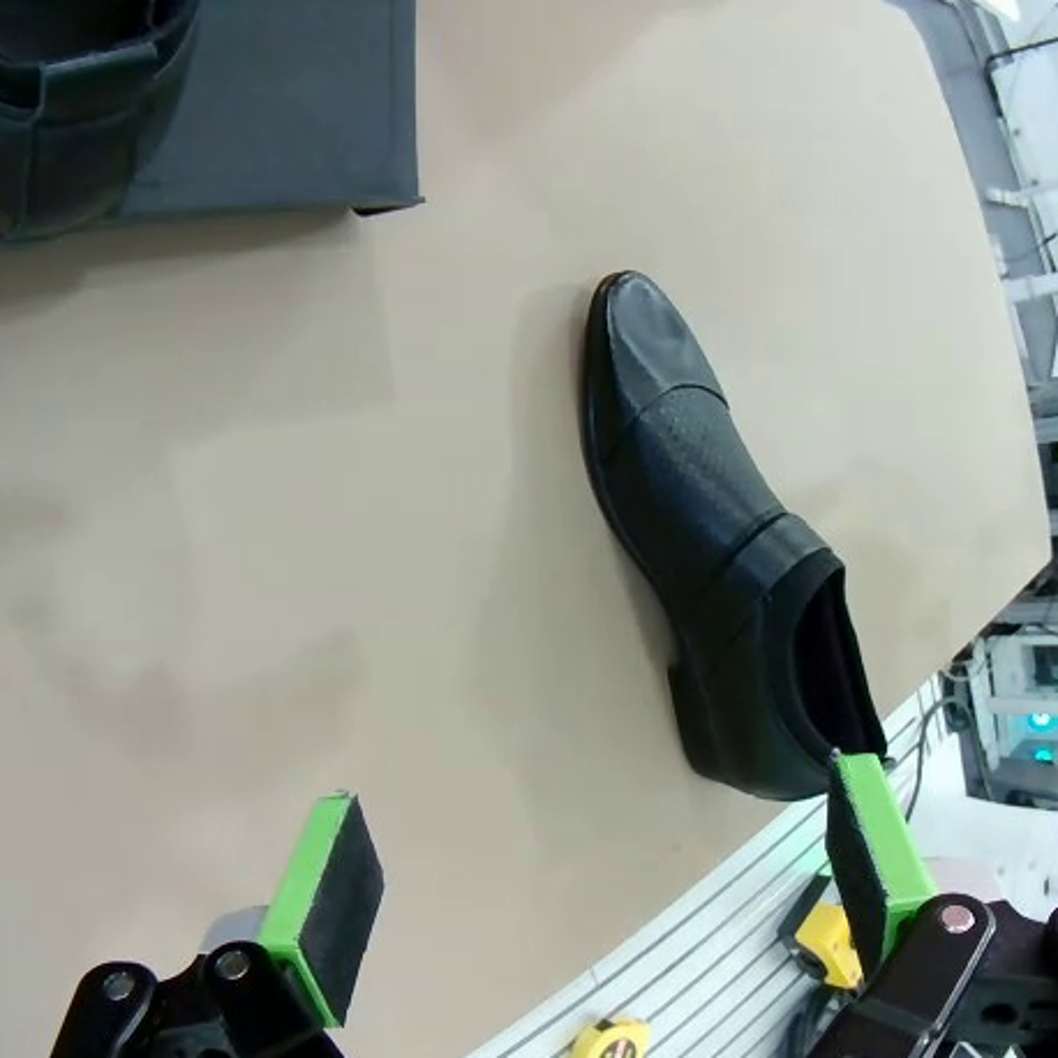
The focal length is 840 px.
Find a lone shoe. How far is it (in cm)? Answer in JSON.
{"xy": [738, 571], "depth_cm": 36.5}
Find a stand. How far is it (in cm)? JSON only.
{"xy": [308, 109], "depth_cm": 24.2}
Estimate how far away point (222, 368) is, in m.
0.29
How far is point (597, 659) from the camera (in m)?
0.40
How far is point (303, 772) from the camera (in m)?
0.31
